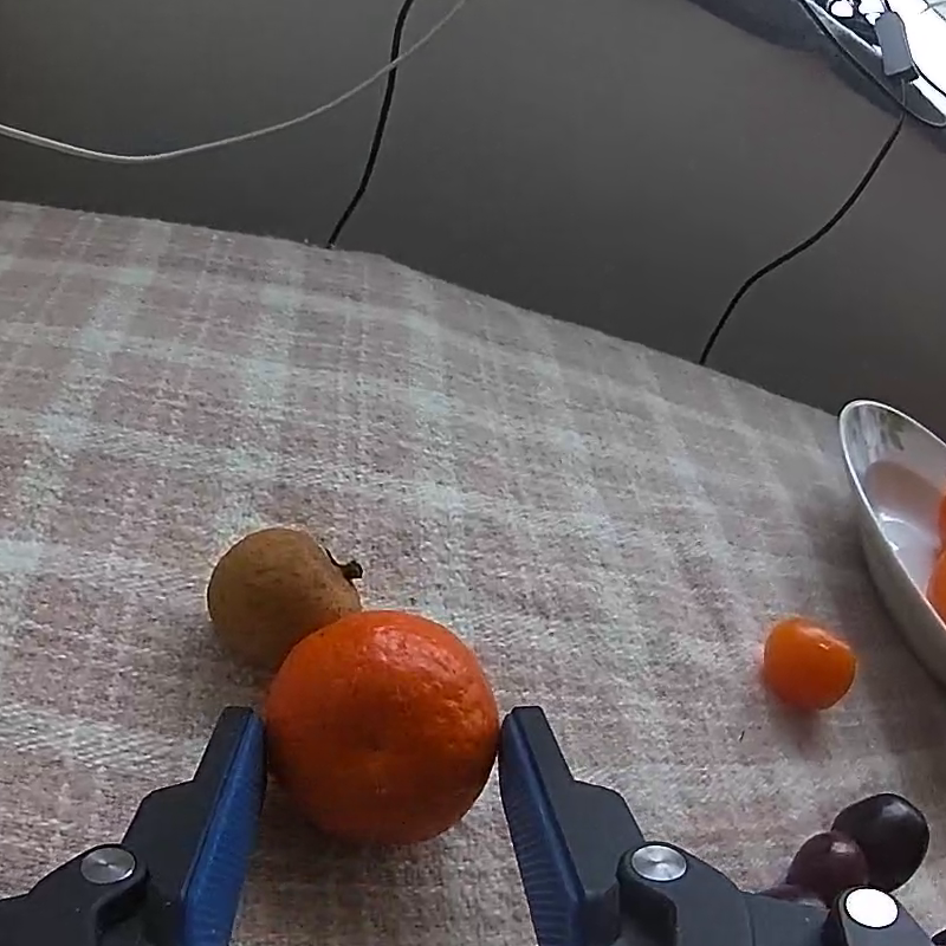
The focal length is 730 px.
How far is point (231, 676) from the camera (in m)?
0.14
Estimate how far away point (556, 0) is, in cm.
28.3
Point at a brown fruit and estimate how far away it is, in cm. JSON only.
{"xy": [276, 589], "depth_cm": 13.2}
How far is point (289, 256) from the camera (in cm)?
24.4
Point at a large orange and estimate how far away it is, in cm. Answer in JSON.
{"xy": [381, 706], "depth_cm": 11.0}
